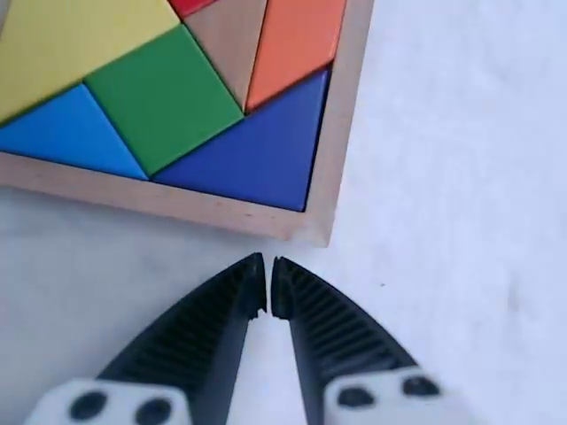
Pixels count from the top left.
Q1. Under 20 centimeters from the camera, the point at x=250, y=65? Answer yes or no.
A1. Yes.

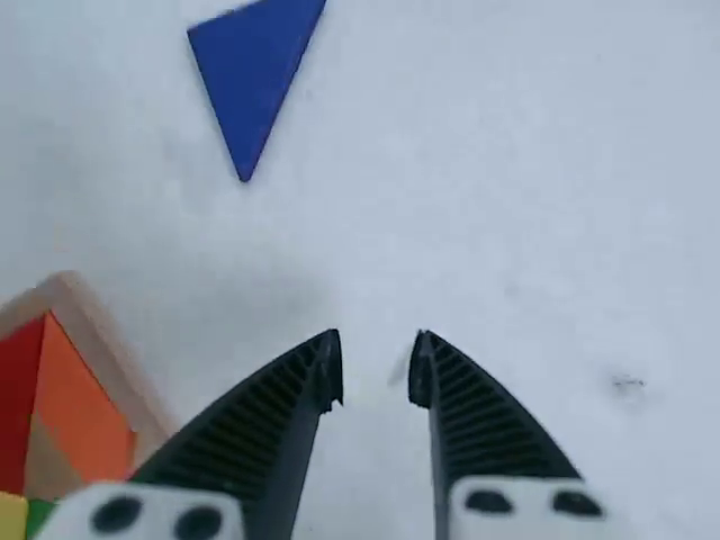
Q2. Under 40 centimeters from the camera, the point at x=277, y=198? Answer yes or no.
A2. Yes.

